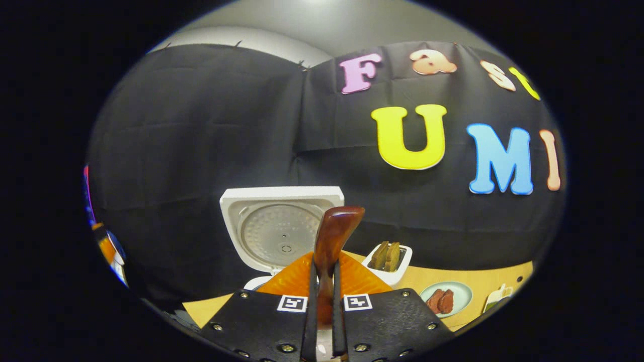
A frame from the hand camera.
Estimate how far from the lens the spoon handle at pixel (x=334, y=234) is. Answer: 9.8 centimeters
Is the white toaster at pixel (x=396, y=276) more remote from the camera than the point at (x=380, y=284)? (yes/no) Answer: Yes
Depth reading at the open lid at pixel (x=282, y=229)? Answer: 28.3 centimeters
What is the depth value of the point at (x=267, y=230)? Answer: 27.8 centimeters
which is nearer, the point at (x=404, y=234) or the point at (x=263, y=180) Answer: The point at (x=404, y=234)
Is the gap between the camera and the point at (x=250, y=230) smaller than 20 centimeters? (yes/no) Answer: No
